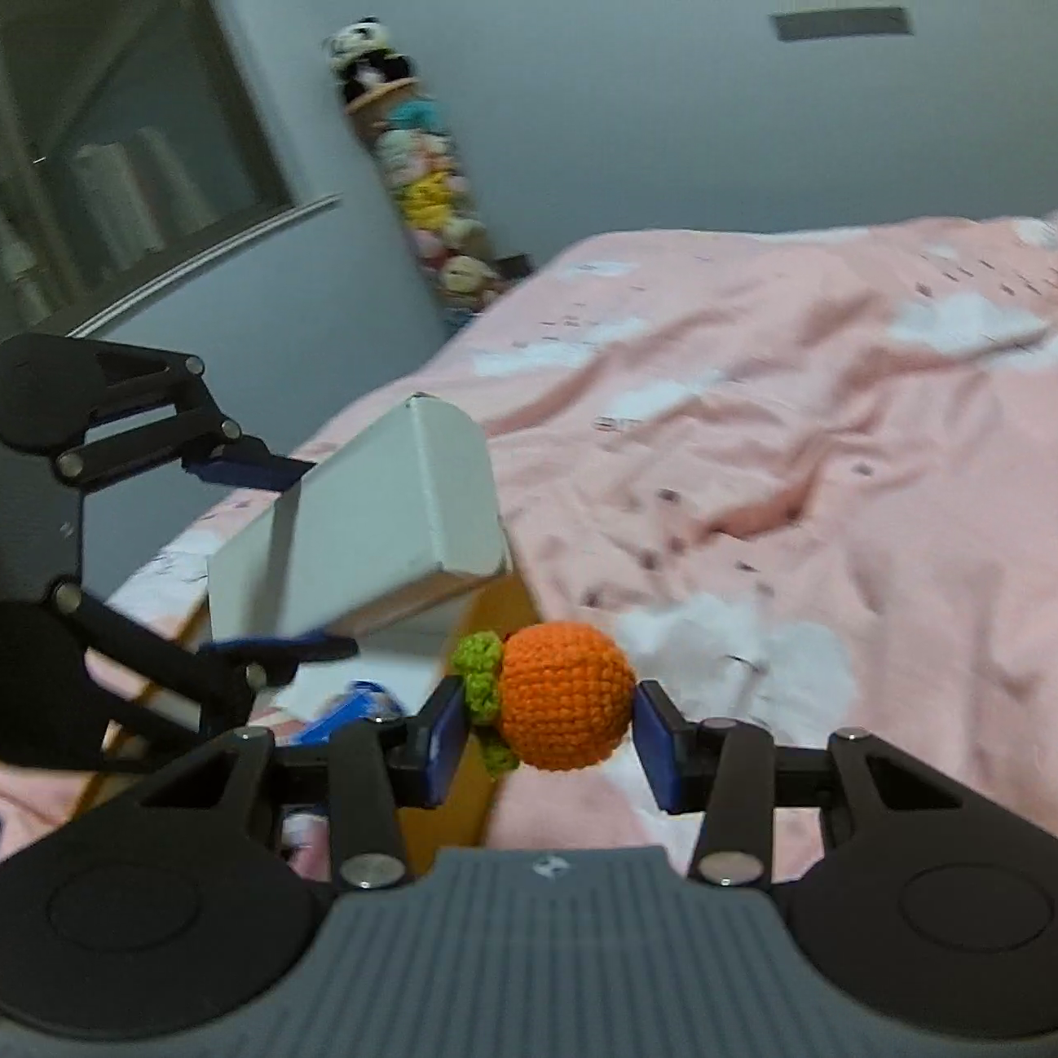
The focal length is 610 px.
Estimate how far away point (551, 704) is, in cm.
12.4
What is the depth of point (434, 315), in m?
2.18
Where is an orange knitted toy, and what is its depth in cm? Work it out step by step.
Position in the image: (565, 685)
Opposite edges: (537, 625), (559, 769)
Apparent size = √((559 − 537)² + (769 − 625)²) = 146 px
True size ≈ 3.2 cm
Depth = focal length × true size / apparent size = 610 × 3.2 / 146 = 13.4 cm
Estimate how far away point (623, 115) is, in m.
1.51
